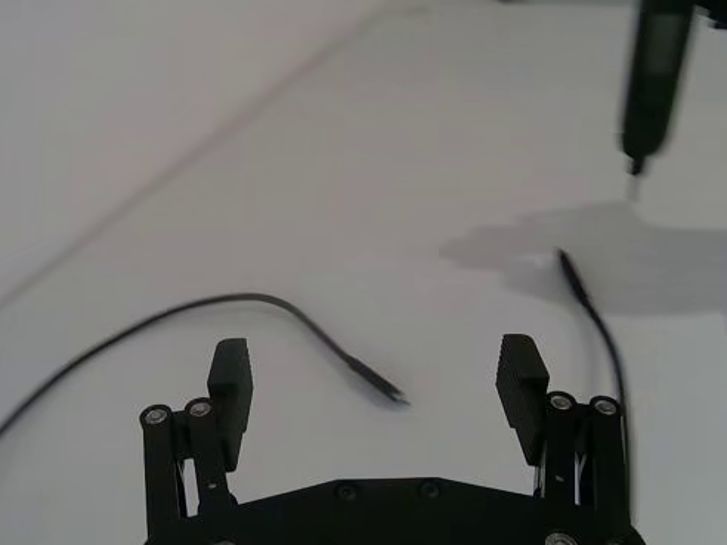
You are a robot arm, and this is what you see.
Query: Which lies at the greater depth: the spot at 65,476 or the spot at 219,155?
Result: spot at 219,155
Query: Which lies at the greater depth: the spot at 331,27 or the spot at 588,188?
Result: spot at 331,27
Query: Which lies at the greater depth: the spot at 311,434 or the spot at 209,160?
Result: spot at 209,160
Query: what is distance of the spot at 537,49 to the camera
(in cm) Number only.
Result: 71.9
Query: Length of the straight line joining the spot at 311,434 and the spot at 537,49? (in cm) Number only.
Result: 58.0
